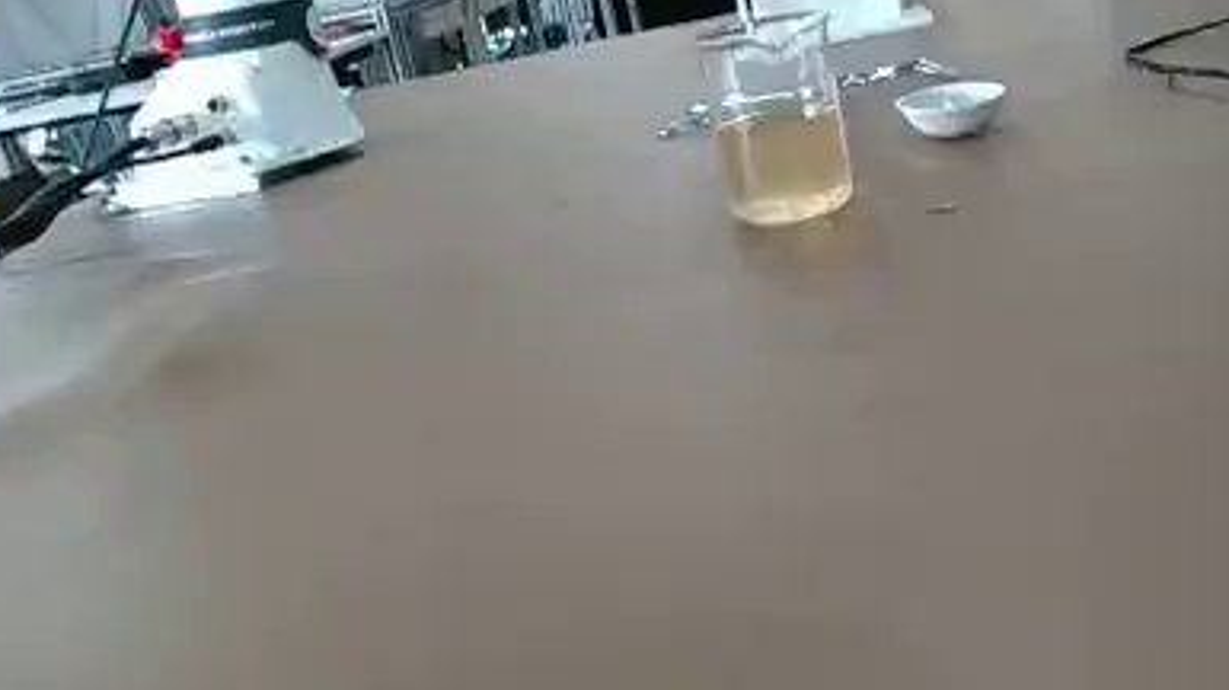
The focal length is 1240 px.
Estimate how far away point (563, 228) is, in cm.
74.4
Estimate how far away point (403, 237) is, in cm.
79.7
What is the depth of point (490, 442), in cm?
45.1
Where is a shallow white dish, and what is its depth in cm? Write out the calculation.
Pixel: (946, 113)
Edge pixels: (905, 116), (1000, 106)
Apparent size = √((1000 − 905)² + (116 − 106)²) = 96 px
Actual size ≈ 5.8 cm
Distance = focal length × actual size ÷ apparent size = 1240 × 5.8 ÷ 96 = 74.9 cm
